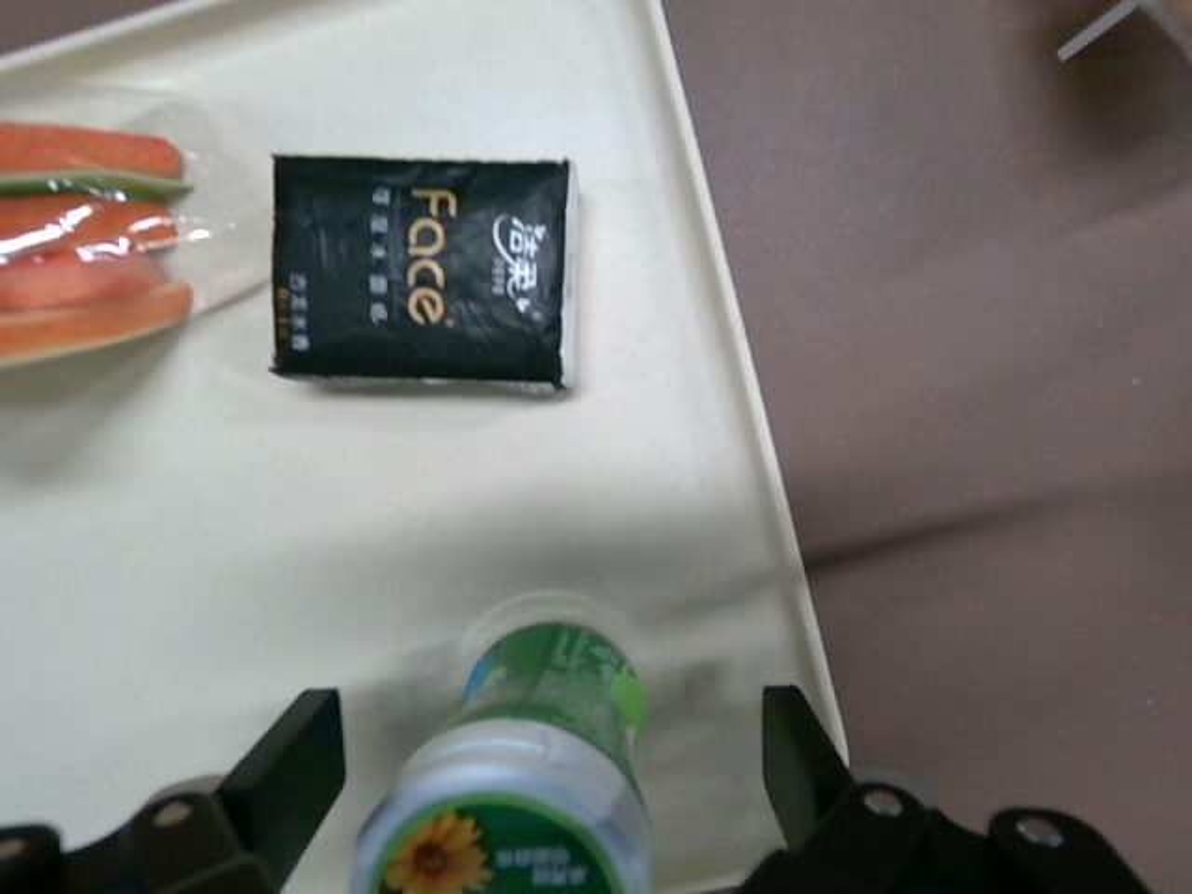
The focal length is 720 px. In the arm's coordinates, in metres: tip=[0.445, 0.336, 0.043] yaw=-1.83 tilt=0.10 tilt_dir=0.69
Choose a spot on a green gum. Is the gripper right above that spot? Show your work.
Green gum: pixel (520, 783)
Spot straight below the gripper: (559, 694)
Offset right in the picture ≈ -0.002 m
Offset up in the picture ≈ -0.001 m
Picture right, in the arm's axes = (cos(yaw), sin(yaw)) = (cos(-1.83), sin(-1.83)) = (-0.256, -0.967)
Picture up, in the arm's axes = (-sin(yaw), cos(yaw)) = (0.967, -0.256)
Move = offset right · picture right + offset up · picture up = -0.002 · (-0.256, -0.967) + (-0.001) · (0.967, -0.256) = (0.000, 0.002) m
Goal = tip + move = (0.445, 0.336) + (0.000, 0.002) = (0.445, 0.338) m
Length of the move = √(0.000² + 0.002²) = 0.002 m
Lined up (within 0.02 m)? 0.002 < 0.02, so yes
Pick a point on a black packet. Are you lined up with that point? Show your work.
Black packet: pixel (423, 272)
Spot straight below the gripper: (559, 694)
Offset right in the picture ≈ -0.032 m
Offset up in the picture ≈ 0.094 m
Picture right, in the arm's axes = (cos(yaw), sin(yaw)) = (cos(-1.83), sin(-1.83)) = (-0.256, -0.967)
Picture up, in the arm's axes = (-sin(yaw), cos(yaw)) = (0.967, -0.256)
Move = offset right · picture right + offset up · picture up = -0.032 · (-0.256, -0.967) + 0.094 · (0.967, -0.256) = (0.099, 0.007) m
Goal = tip + move = (0.445, 0.336) + (0.099, 0.007) = (0.544, 0.343) m
Length of the move = √(0.099² + 0.007²) = 0.099 m
Lined up (within 0.02 m)? 0.099 ≥ 0.02, so no
